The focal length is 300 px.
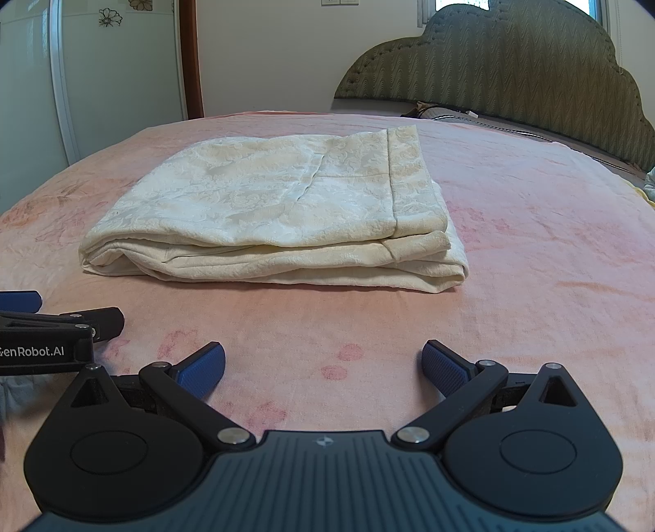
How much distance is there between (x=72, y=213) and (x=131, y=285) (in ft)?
0.70

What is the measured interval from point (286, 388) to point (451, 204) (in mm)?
232

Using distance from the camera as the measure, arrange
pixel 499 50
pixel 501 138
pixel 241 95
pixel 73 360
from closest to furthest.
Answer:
pixel 73 360 < pixel 501 138 < pixel 499 50 < pixel 241 95

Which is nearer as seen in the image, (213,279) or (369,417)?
(369,417)

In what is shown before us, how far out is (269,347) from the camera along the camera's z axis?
0.15 m

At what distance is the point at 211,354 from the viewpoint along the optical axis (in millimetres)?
116

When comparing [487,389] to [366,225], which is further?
[366,225]

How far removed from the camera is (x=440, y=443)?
0.184ft

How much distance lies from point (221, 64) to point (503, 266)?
1.55 metres

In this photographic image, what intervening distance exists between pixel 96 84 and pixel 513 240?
48.41 inches

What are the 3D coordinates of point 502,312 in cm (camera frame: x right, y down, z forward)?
(10.9, 2.3, 16.8)

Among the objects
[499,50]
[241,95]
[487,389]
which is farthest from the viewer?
[241,95]

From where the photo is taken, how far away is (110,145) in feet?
2.74

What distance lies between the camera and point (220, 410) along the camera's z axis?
0.400 feet

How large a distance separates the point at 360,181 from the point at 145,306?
7.55 inches

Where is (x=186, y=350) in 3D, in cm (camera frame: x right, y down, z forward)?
(-7.4, 4.0, 14.7)

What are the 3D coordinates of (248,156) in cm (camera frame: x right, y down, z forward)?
(-7.9, -11.9, 28.5)

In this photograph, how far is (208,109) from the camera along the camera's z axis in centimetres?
131.5

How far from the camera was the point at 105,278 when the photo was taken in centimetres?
18.9

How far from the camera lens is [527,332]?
153 millimetres

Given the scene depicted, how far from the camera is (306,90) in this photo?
1.22m

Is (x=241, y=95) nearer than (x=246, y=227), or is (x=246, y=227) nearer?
(x=246, y=227)

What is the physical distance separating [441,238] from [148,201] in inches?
8.65
